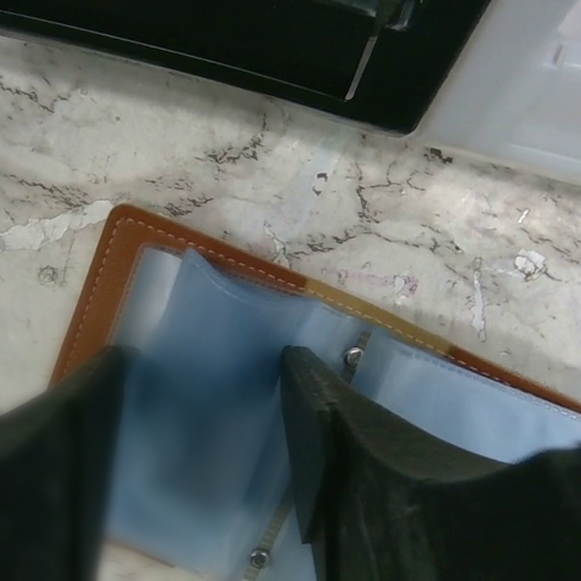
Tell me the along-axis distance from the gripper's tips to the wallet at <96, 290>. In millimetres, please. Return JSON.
{"result_mm": 19}
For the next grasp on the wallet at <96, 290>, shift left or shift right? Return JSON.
{"result": "left"}
